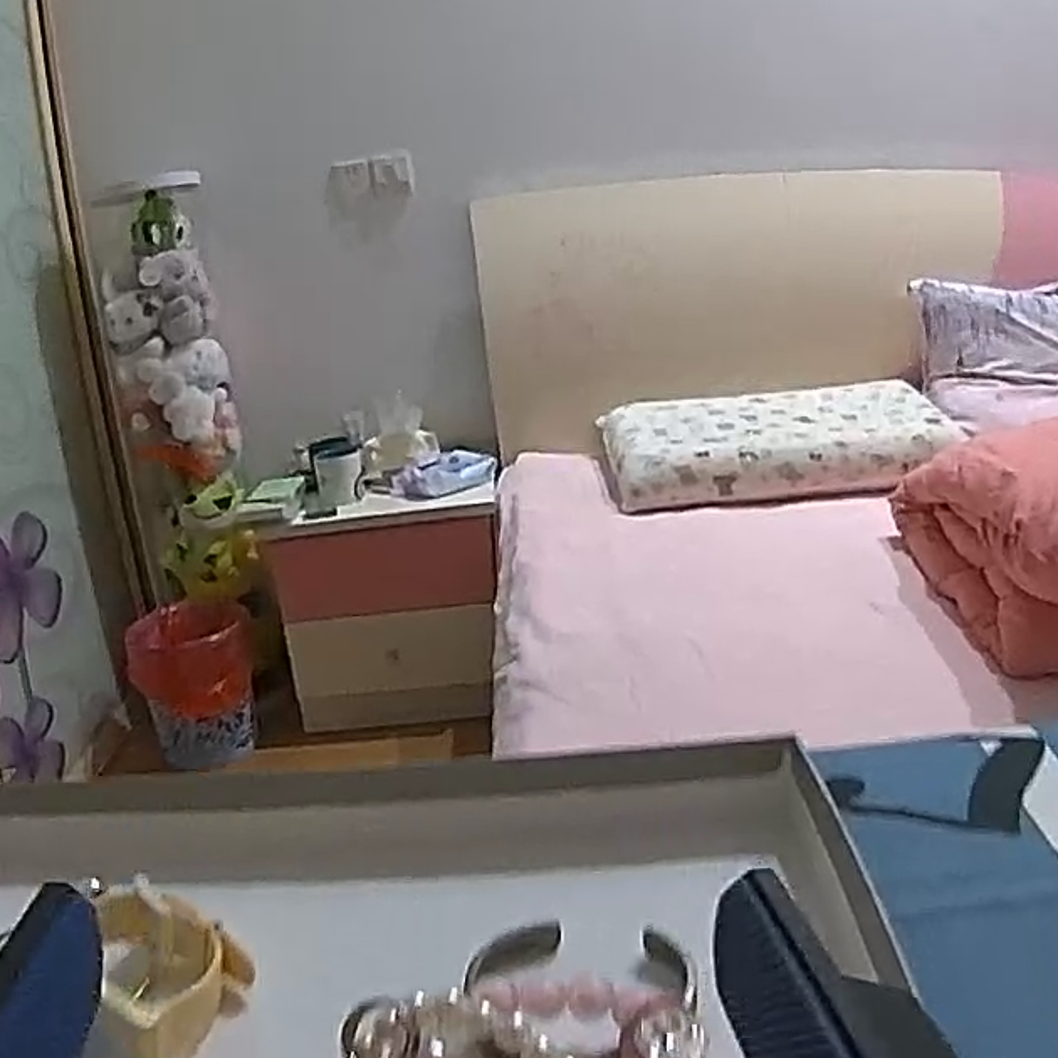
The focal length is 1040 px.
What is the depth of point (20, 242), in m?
1.87
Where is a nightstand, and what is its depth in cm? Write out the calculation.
Location: (388, 590)
Opposite edges: (377, 494), (399, 725)
Size in the image = √((399 - 377)² + (725 - 494)²) = 232 px
Actual size ≈ 45.6 cm
Distance from the camera = focal length · actual size / size in the image = 1040 · 45.6 / 232 = 204.4 cm
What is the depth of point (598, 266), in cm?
196.2
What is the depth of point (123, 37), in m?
1.93
